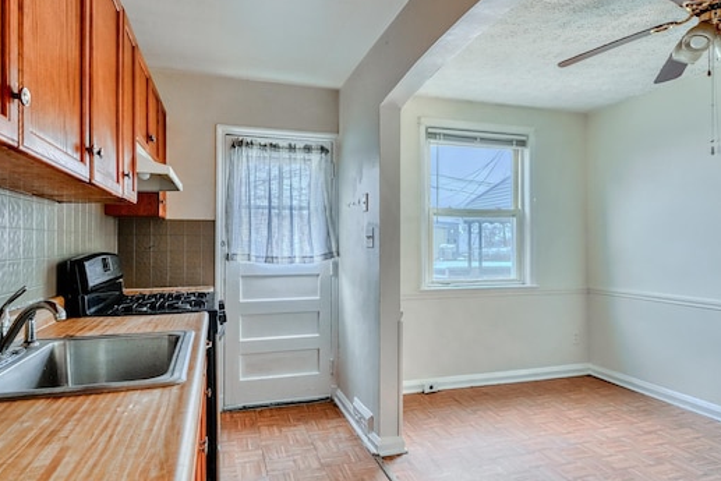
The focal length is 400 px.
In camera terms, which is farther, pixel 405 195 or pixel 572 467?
pixel 405 195

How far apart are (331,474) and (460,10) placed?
2334 mm

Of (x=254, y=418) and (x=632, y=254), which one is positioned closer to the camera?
(x=254, y=418)

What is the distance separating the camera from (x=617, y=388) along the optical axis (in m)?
3.61

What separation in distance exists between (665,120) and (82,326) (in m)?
4.23

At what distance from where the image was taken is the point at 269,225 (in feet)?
10.1

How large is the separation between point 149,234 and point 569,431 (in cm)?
320

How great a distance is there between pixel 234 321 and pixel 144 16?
2063mm

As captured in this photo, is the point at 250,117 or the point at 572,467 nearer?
the point at 572,467

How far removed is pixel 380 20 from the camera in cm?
227

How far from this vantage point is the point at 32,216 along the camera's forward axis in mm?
1574

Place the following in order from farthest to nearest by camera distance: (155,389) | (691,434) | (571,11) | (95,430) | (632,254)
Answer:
(632,254)
(691,434)
(571,11)
(155,389)
(95,430)

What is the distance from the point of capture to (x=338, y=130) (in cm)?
325

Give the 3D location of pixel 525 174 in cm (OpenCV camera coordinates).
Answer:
(151, -61, 383)

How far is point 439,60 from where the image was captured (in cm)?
200

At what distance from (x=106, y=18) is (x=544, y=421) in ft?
11.0

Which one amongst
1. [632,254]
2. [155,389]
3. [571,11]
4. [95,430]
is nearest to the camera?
[95,430]

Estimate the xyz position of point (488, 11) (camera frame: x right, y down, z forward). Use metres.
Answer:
(0.50, -0.89, 1.61)

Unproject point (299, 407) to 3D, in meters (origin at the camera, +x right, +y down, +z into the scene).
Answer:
(-0.48, 1.30, 3.09)

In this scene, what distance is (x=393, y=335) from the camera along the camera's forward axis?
2431mm

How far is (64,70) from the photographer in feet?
3.31

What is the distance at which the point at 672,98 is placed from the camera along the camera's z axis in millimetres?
3339
